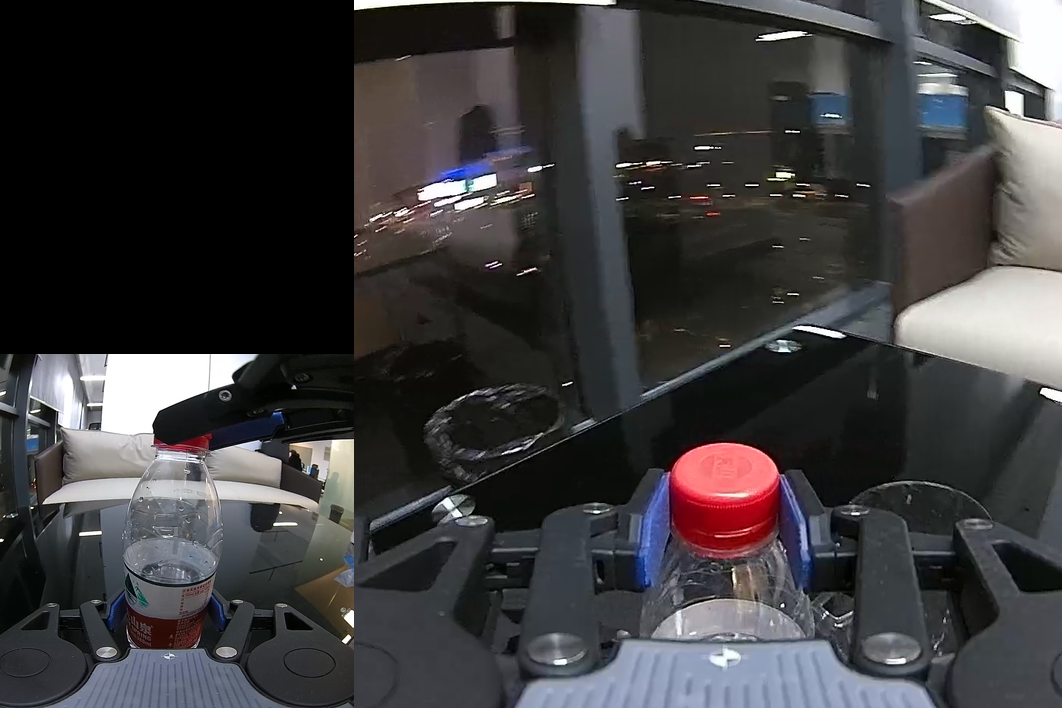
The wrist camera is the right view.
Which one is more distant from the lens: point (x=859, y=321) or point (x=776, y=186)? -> point (x=859, y=321)
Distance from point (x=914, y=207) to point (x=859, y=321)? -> about 1.2 metres
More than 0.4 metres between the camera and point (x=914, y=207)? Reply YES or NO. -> YES
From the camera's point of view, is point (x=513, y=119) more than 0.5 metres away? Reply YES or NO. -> YES
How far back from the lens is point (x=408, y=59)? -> about 0.9 metres
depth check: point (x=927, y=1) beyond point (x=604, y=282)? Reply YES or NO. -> YES
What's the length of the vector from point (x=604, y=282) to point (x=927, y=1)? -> about 1.6 metres
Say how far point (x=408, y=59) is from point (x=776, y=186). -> about 1.2 metres
